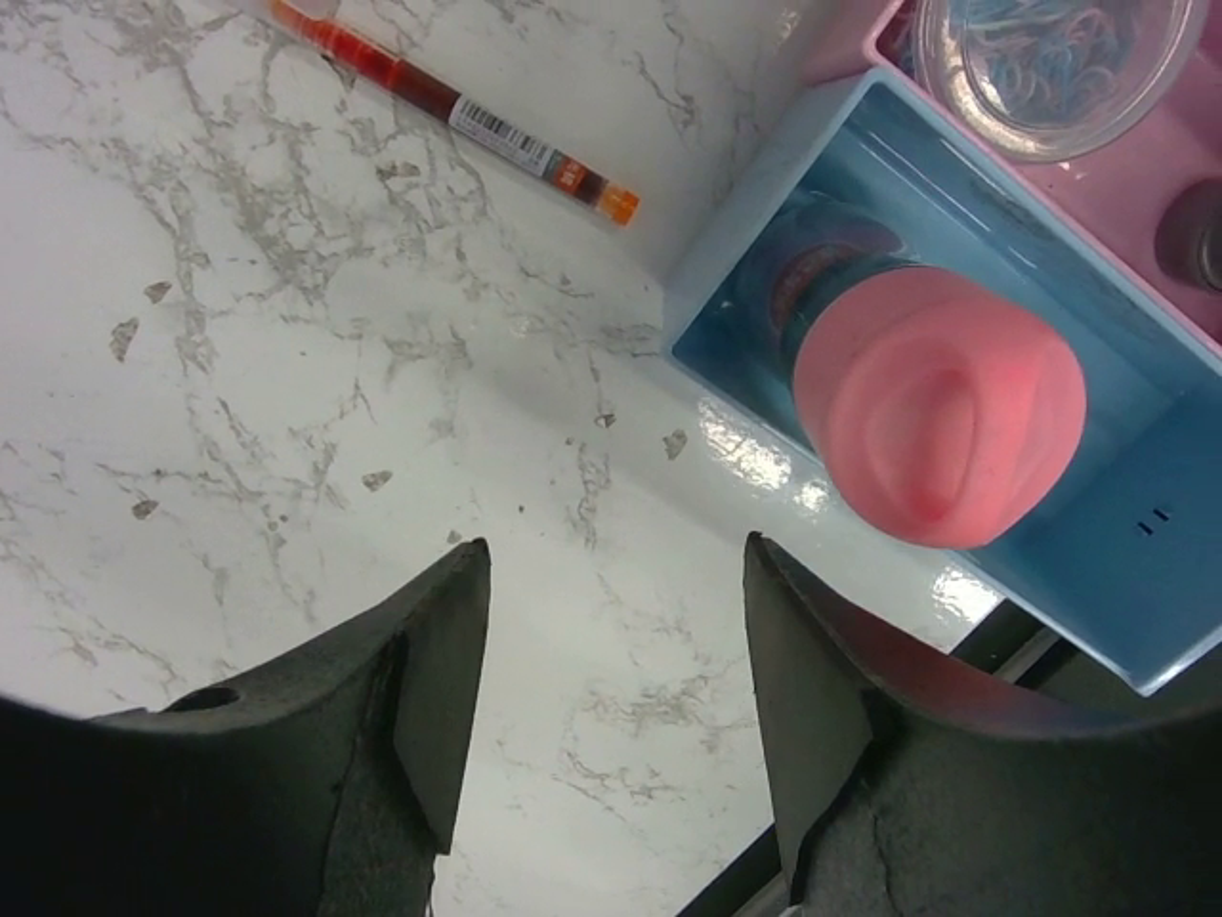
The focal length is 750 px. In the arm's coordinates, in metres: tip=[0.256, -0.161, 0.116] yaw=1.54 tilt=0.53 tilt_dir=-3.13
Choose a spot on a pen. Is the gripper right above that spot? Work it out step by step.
Pen: pixel (346, 46)
Spot straight below the gripper: (624, 406)
Offset right in the picture ≈ -0.076 m
Offset up in the picture ≈ 0.107 m
Picture right, in the arm's axes = (cos(yaw), sin(yaw)) = (cos(1.54), sin(1.54)) = (0.031, 1.000)
Picture up, in the arm's axes = (-sin(yaw), cos(yaw)) = (-1.000, 0.031)
Move = offset right · picture right + offset up · picture up = -0.076 · (0.031, 1.000) + 0.107 · (-1.000, 0.031) = (-0.109, -0.073) m
New position = tip + move = (0.256, -0.161) + (-0.109, -0.073) = (0.147, -0.234) m
Length of the move = √((-0.109)² + (-0.073)²) = 0.131 m
Lined up (within 0.02 m)? 0.131 ≥ 0.02, so no
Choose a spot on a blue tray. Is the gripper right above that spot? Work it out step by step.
Blue tray: pixel (1110, 558)
Spot straight below the gripper: (624, 406)
Offset right in the picture ≈ 0.154 m
Offset up in the picture ≈ -0.040 m
Picture right, in the arm's axes = (cos(yaw), sin(yaw)) = (cos(1.54), sin(1.54)) = (0.031, 1.000)
Picture up, in the arm's axes = (-sin(yaw), cos(yaw)) = (-1.000, 0.031)
Move = offset right · picture right + offset up · picture up = 0.154 · (0.031, 1.000) + (-0.040) · (-1.000, 0.031) = (0.045, 0.153) m
New position = tip + move = (0.256, -0.161) + (0.045, 0.153) = (0.301, -0.008) m
Length of the move = √(0.045² + 0.153²) = 0.159 m
Lined up (within 0.02 m)? 0.159 ≥ 0.02, so no
